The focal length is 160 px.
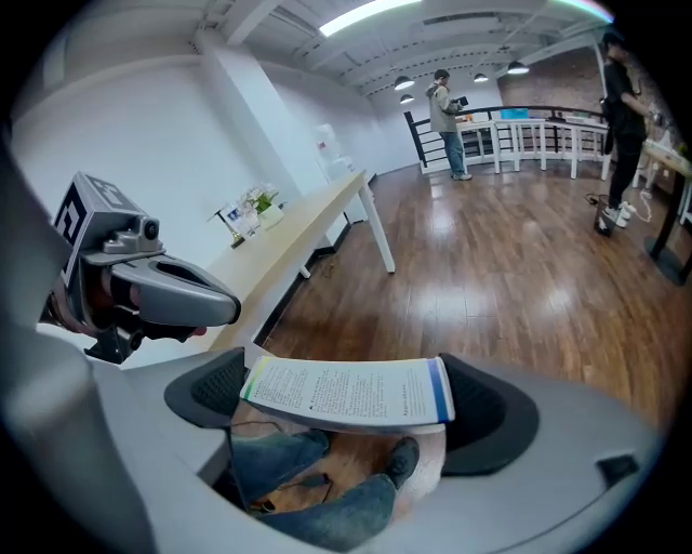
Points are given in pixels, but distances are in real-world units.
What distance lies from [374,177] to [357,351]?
4.383 meters

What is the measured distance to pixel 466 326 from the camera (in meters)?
0.696

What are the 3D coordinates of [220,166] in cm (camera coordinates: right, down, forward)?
(-99.0, -88.5, 98.1)

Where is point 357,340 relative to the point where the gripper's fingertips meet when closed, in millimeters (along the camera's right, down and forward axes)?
(98, 344, 841)

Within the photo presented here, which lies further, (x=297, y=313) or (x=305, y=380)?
(x=297, y=313)

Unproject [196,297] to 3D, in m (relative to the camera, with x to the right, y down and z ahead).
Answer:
(-0.097, 0.014, 0.086)

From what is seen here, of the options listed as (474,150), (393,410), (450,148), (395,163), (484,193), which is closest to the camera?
(393,410)

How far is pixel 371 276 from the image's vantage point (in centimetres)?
130.7

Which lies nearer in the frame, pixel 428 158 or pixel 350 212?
pixel 350 212

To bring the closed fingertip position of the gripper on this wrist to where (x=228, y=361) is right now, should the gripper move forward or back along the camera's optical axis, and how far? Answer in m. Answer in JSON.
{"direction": "back", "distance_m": 0.044}

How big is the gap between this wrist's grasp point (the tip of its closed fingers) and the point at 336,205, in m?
0.529

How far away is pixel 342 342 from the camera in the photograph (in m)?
0.984

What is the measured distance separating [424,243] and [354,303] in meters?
0.787

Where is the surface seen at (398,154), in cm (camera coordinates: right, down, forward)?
(149.1, -322.2, 360.9)

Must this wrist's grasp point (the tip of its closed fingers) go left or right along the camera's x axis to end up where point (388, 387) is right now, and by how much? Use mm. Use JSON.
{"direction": "right", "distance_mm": 25}

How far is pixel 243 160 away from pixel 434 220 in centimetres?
190.5

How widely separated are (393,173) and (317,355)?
13.994ft

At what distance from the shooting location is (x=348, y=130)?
3.205 meters

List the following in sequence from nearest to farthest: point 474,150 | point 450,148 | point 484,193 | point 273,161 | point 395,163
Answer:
point 273,161 → point 484,193 → point 450,148 → point 474,150 → point 395,163

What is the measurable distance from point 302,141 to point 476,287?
2034 millimetres

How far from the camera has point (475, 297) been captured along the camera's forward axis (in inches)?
30.47

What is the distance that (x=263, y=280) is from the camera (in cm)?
29.3

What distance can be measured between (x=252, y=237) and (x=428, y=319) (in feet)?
3.343

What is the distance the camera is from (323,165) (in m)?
1.725

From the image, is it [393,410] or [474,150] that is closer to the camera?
[393,410]

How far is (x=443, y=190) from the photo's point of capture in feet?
6.054

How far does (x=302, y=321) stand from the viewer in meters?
1.272
